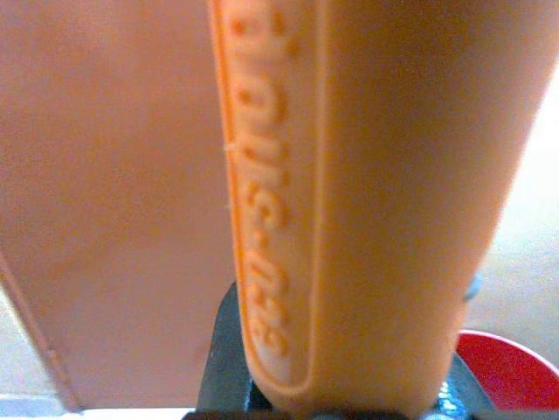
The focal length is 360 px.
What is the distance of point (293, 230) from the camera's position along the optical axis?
5.5 cm

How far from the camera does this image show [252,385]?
0.227 feet

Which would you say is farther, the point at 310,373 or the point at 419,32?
the point at 310,373

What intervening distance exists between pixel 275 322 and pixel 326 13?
0.048 m

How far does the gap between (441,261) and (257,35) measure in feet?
0.136

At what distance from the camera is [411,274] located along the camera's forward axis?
2.09 inches

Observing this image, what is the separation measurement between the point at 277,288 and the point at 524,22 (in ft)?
0.160

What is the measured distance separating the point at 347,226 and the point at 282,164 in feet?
0.043

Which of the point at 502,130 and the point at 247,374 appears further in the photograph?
the point at 247,374

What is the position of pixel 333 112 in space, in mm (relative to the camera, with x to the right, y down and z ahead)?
(7, -13, 47)

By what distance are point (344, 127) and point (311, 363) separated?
0.041 meters

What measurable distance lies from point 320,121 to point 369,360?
0.041m

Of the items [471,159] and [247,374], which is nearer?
[471,159]

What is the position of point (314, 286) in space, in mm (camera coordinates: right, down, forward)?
(5, 12, 57)

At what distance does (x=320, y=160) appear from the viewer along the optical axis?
0.050 meters

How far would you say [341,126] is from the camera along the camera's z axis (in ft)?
0.154

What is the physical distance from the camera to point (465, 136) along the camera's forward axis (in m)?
0.046

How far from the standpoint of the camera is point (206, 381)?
7.0 cm

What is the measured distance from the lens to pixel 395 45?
1.65 inches

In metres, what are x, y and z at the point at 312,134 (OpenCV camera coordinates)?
(0.004, -0.010, 0.049)

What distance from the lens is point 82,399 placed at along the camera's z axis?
900mm
